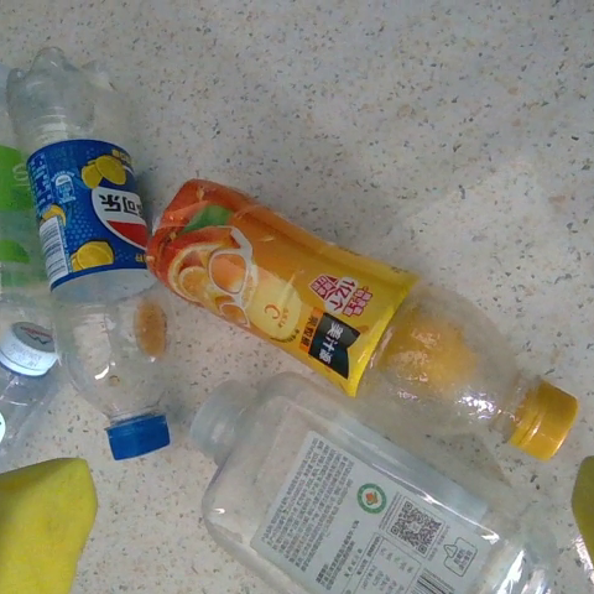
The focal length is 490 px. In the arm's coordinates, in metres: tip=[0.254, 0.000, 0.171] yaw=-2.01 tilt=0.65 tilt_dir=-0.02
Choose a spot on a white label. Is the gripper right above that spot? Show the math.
White label: at (385, 520)
Spot straight below the gripper: (411, 417)
Error right in the image ≈ -0.012 m
Error up in the image ≈ -0.041 m
Image right, in the arm's axes = (cos(yaw), sin(yaw)) = (cos(-2.01), sin(-2.01)) = (-0.425, -0.905)
Image up, in the arm's axes = (-sin(yaw), cos(yaw)) = (0.905, -0.425)
Move = error right · image right + error up · image up = -0.012 · (-0.425, -0.905) + (-0.041) · (0.905, -0.425) = (-0.032, 0.028) m
Goal = tip + move = (0.254, 0.000) + (-0.032, 0.028) = (0.222, 0.028) m
Distance to move = √((-0.032)² + 0.028²) = 0.043 m
Lined up (within 0.02 m)? 0.043 ≥ 0.02, so no
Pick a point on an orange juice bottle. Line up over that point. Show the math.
Orange juice bottle: at (285, 291)
Spot straight below the gripper: (411, 417)
Error right in the image ≈ -0.051 m
Error up in the image ≈ 0.054 m
Image right, in the arm's axes = (cos(yaw), sin(yaw)) = (cos(-2.01), sin(-2.01)) = (-0.425, -0.905)
Image up, in the arm's axes = (-sin(yaw), cos(yaw)) = (0.905, -0.425)
Move = error right · image right + error up · image up = -0.051 · (-0.425, -0.905) + 0.054 · (0.905, -0.425) = (0.071, 0.023) m
Goal = tip + move = (0.254, 0.000) + (0.071, 0.023) = (0.325, 0.023) m
Distance to move = √(0.071² + 0.023²) = 0.075 m
Already lined up (within 0.02 m)? 0.075 ≥ 0.02, so no
